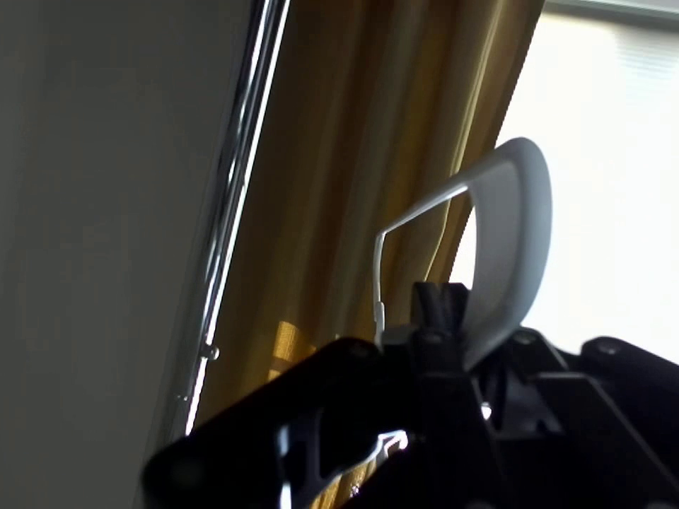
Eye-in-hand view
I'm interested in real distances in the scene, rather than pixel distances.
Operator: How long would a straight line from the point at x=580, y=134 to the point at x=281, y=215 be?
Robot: approx. 66.8 centimetres
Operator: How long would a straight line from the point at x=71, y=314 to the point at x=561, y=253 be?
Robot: approx. 120.9 centimetres
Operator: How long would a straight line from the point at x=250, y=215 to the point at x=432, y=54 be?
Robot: approx. 52.0 centimetres
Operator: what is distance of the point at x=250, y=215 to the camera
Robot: approx. 117.6 centimetres
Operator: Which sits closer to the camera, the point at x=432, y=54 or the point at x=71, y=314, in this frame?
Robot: the point at x=432, y=54
